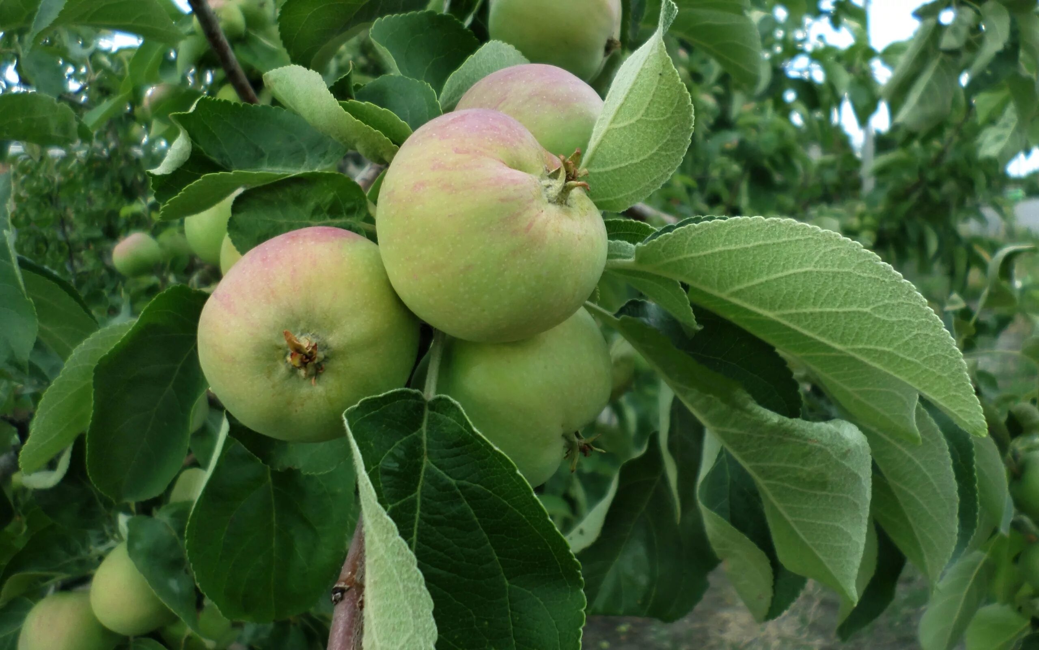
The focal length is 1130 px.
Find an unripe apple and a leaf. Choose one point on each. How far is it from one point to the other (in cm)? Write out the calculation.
Unripe apple: pixel (486, 229), depth ≈ 26.4 cm
Leaf: pixel (811, 311), depth ≈ 28.3 cm
Offset across the image ≈ 8.3 cm
Depth offset = 28.3 - 26.4 = 1.9 cm
Total distance = sqrt(offset across the image^2 + depth offset^2) = sqrt(8.3^2 + 1.9^2) = 8.5 cm
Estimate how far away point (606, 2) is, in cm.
40.4
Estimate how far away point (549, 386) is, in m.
0.299
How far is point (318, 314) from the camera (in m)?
0.281
